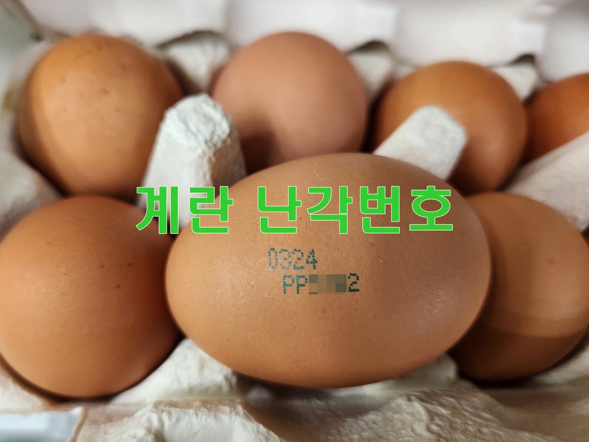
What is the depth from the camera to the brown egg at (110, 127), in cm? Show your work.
Edge pixels: (127, 41), (58, 187)
Physical span across the view ≈ 4.7 cm
Span in pixels = √((127 - 58)² + (187 - 41)²) = 161 px
Focal length ≈ 390 px
Depth = focal length × physical span / span in pixels = 390 × 4.7 / 161 = 11.4 cm
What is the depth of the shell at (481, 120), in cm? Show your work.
Edge pixels: (385, 92), (519, 161)
Physical span across the view ≈ 4.8 cm
Span in pixels = √((519 - 385)² + (161 - 92)²) = 151 px
Depth = focal length × physical span / span in pixels = 390 × 4.8 / 151 = 12.4 cm
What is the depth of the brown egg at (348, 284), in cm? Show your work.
Edge pixels: (166, 270), (491, 270)
Physical span across the view ≈ 6.4 cm
Span in pixels = 491 - 166 = 325 px
Depth = focal length × physical span / span in pixels = 390 × 6.4 / 325 = 7.7 cm
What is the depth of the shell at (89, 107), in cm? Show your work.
Edge pixels: (126, 40), (58, 186)
Physical span across the view ≈ 4.7 cm
Span in pixels = √((126 - 58)² + (186 - 40)²) = 161 px
Depth = focal length × physical span / span in pixels = 390 × 4.7 / 161 = 11.4 cm
